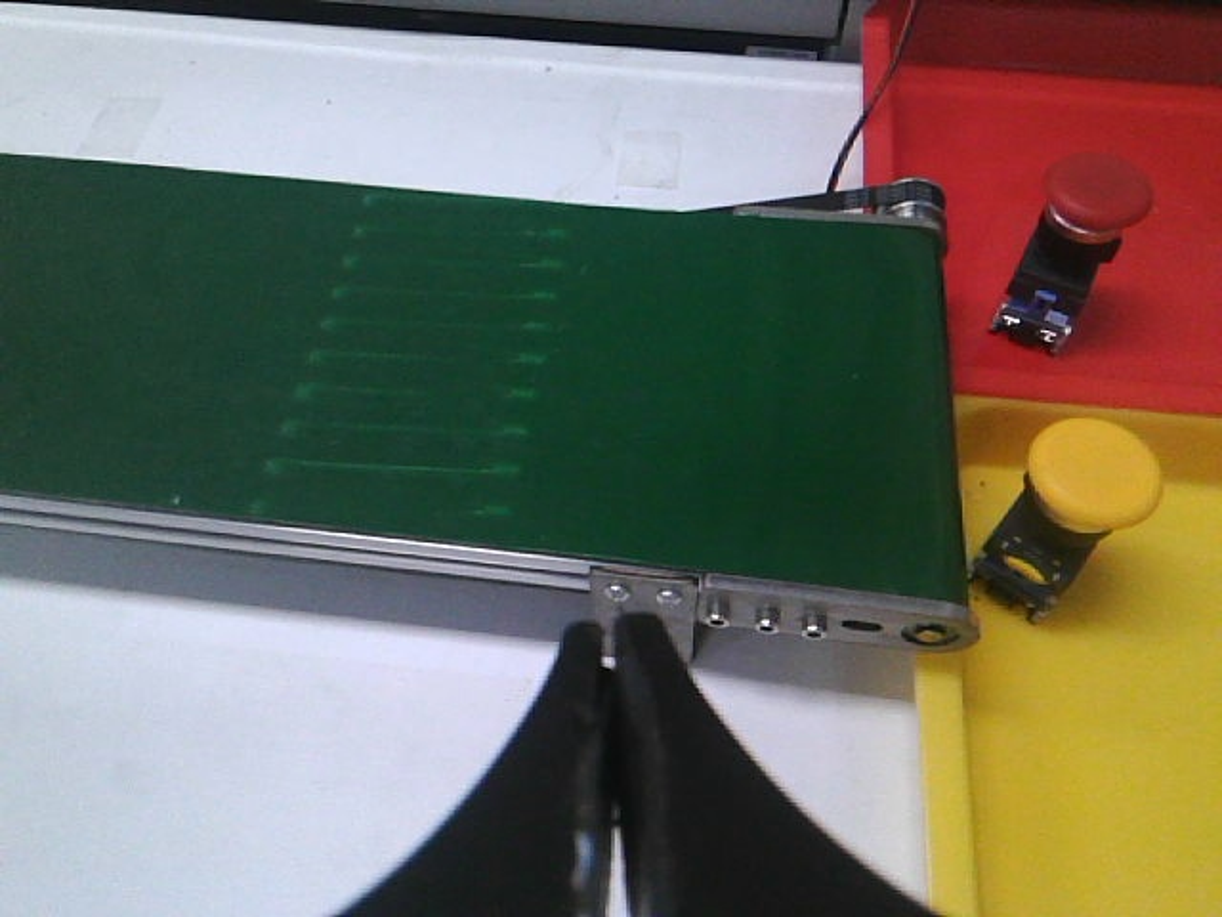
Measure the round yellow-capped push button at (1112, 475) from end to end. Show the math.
True size ≈ 3.7 cm
Edges: (1030, 475), (1159, 475)
Size in the image = 1159 - 1030 = 129 px
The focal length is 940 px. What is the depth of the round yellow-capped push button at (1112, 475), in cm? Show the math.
Distance = focal length × true size / size in the image = 940 × 3.7 / 129 = 27.0 cm
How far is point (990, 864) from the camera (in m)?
0.30
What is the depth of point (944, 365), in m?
0.32
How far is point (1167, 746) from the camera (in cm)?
31.5
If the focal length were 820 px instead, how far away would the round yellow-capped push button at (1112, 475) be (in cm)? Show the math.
Distance = focal length × true size / size in the image = 820 × 3.7 / 129 = 23.5 cm
